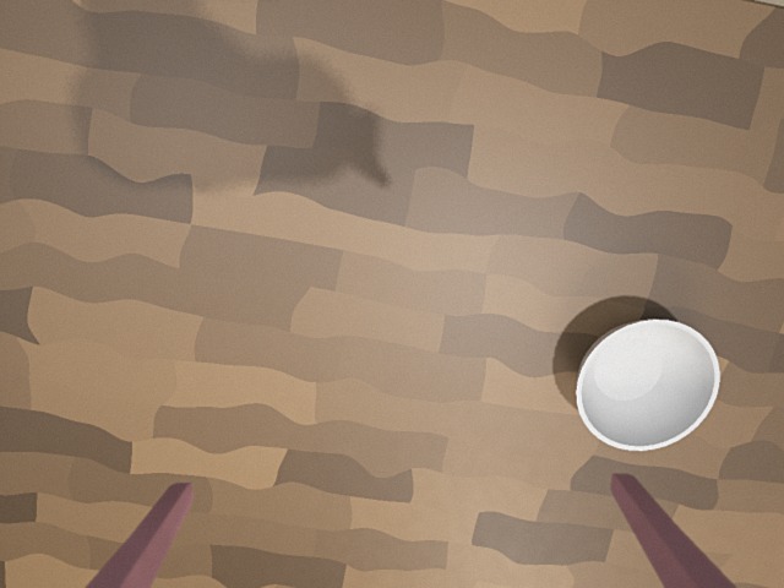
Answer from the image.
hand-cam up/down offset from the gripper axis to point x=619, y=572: Down 241 millimeters.
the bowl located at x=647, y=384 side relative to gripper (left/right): Right.
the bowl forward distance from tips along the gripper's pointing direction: 217 millimeters.
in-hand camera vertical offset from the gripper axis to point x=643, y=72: Up 112 millimeters.
